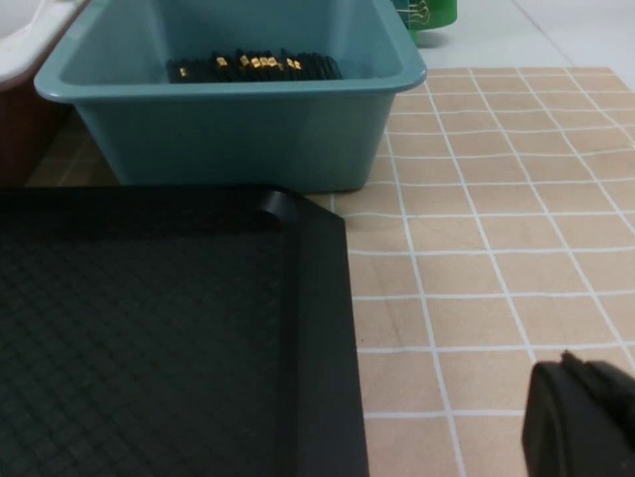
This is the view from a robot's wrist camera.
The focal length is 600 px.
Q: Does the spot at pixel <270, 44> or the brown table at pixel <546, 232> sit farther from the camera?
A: The spot at pixel <270, 44>.
